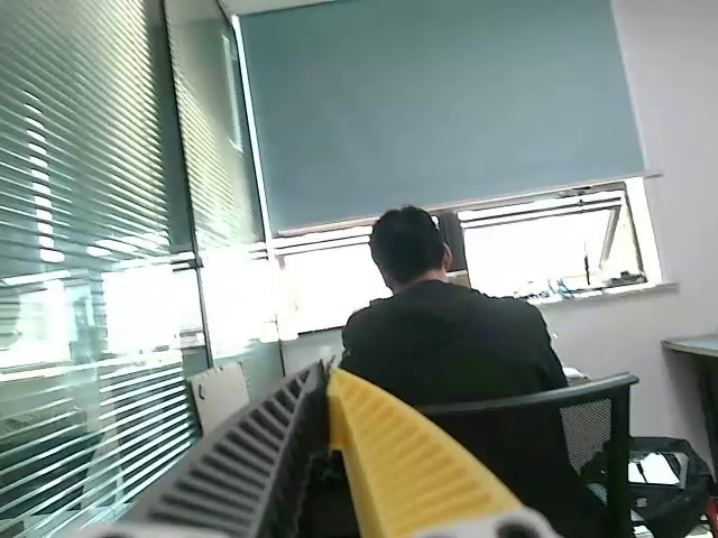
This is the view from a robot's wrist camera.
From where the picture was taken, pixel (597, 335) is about 2.09 meters away.
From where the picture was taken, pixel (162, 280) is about 1.12 meters away.
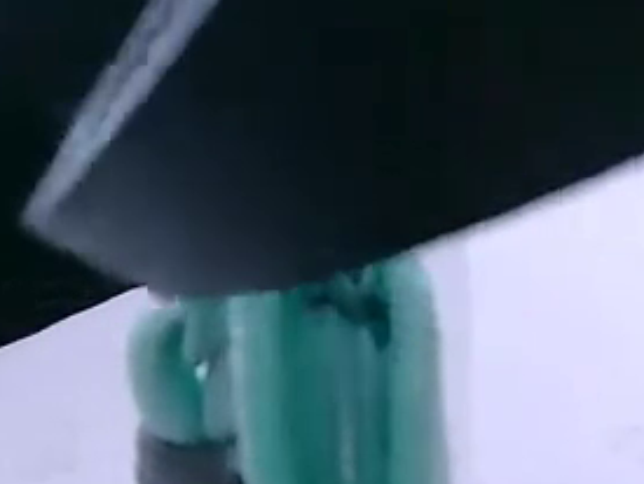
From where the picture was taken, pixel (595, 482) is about 0.35 meters away.
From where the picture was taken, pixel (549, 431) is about 0.38 meters away.
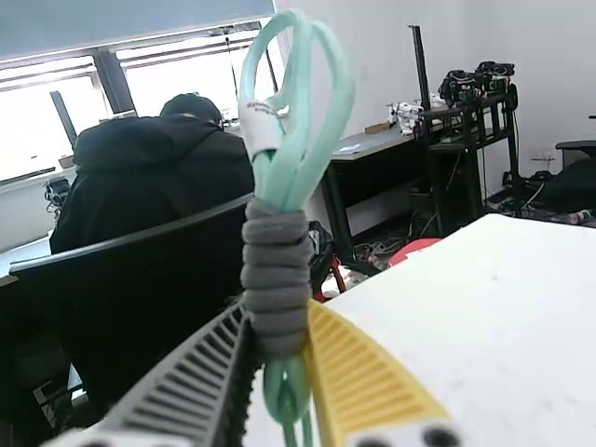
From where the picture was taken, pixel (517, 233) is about 0.70 meters away.
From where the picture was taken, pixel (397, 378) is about 0.10 meters away.
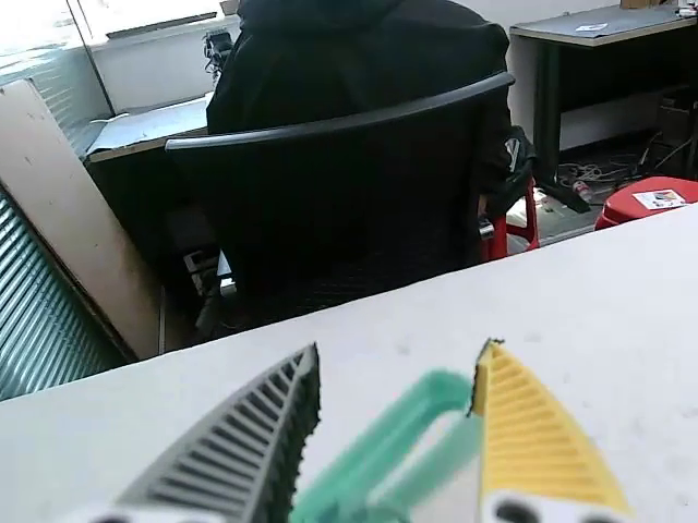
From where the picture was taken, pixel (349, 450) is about 0.39 meters away.
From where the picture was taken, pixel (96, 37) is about 1.71 meters away.
